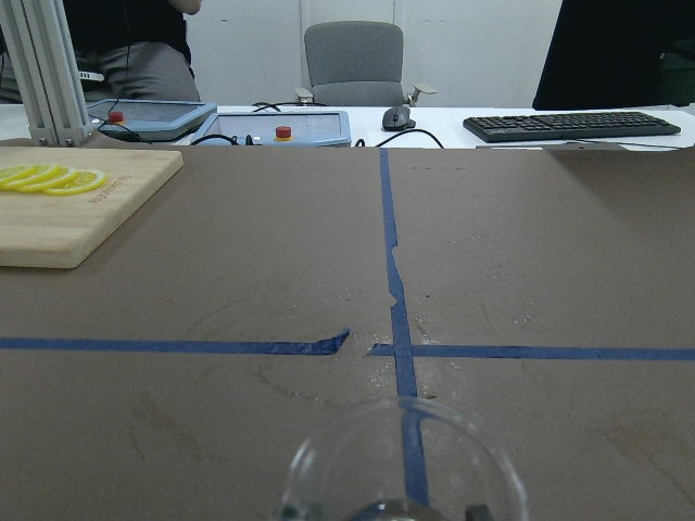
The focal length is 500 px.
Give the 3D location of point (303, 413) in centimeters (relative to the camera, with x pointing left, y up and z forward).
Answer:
(2.3, -7.8, 25.4)

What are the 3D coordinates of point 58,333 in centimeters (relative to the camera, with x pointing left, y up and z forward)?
(17.8, -4.6, 30.7)

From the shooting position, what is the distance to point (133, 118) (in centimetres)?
105.4

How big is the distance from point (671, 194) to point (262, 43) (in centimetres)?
220.5

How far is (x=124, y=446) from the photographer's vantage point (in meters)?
0.235

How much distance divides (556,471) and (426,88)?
212.1cm

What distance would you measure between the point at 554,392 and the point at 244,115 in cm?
95.6

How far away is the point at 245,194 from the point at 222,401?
28.3 cm

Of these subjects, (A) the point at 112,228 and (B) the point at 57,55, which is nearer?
(A) the point at 112,228

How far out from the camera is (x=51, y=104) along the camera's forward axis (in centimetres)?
59.5

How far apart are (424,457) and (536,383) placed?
0.275 ft

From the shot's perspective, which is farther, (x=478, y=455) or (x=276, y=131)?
(x=276, y=131)

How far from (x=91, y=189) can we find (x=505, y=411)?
40.6cm

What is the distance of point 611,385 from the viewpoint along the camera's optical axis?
273mm

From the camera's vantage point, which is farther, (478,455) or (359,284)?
(359,284)

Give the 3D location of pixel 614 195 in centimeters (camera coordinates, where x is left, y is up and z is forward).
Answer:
(-27.1, 6.4, 51.3)

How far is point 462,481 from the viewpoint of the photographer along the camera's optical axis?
0.221m

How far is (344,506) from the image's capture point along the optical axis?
210mm

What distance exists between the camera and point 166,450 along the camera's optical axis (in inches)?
9.17

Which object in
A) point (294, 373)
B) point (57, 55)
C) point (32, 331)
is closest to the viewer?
point (294, 373)

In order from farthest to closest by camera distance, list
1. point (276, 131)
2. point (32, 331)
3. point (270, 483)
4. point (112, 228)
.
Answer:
1. point (276, 131)
2. point (112, 228)
3. point (32, 331)
4. point (270, 483)

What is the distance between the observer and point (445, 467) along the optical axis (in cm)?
22.7

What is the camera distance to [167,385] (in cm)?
27.0
